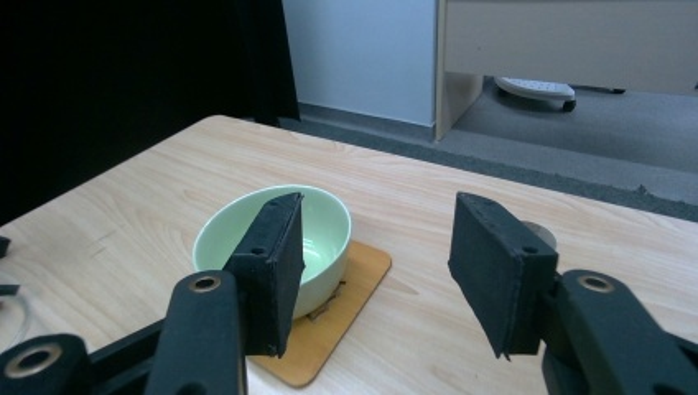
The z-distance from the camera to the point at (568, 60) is 118 centimeters.
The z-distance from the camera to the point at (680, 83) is 106 centimeters.
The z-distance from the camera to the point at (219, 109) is 150 centimeters.
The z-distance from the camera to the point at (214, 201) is 43 centimeters.
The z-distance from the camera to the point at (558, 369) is 6 centimeters.
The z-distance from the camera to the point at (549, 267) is 7 centimeters.
